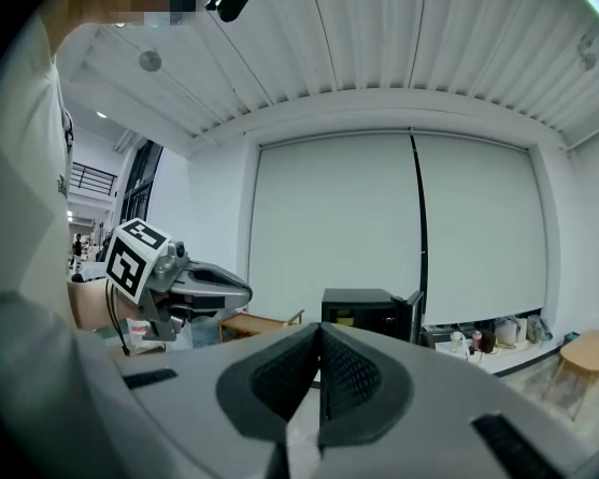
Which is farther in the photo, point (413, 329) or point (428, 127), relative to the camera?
point (428, 127)

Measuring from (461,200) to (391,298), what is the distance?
139.5 centimetres

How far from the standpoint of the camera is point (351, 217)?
4.900ft

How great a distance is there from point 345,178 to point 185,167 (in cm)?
250.0

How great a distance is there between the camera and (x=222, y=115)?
5.927 ft

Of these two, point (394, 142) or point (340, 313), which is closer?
point (340, 313)

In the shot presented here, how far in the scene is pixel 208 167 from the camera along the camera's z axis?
2.069 metres

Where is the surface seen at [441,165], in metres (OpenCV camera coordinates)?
(1.427, -0.779, 1.227)

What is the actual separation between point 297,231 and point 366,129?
54.39 inches

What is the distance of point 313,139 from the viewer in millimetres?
1736

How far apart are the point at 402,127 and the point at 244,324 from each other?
2.568 m

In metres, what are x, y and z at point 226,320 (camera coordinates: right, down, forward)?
(-0.693, 0.744, 1.376)

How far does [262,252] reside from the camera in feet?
5.790

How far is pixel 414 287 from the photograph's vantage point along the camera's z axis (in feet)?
4.067

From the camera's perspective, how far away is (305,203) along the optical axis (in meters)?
1.665

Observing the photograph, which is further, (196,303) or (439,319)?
(439,319)

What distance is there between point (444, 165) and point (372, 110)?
95.2 cm

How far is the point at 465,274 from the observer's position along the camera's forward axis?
1.050 meters

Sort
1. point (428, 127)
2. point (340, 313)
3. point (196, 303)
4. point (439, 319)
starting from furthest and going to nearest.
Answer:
point (428, 127)
point (439, 319)
point (340, 313)
point (196, 303)

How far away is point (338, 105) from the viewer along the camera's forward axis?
141.5cm

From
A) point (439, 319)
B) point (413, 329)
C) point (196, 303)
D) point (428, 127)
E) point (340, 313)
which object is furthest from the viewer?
point (428, 127)

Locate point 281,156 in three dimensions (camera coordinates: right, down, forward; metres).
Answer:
(-0.235, -1.006, 1.865)

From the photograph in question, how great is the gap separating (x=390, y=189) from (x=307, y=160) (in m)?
0.956
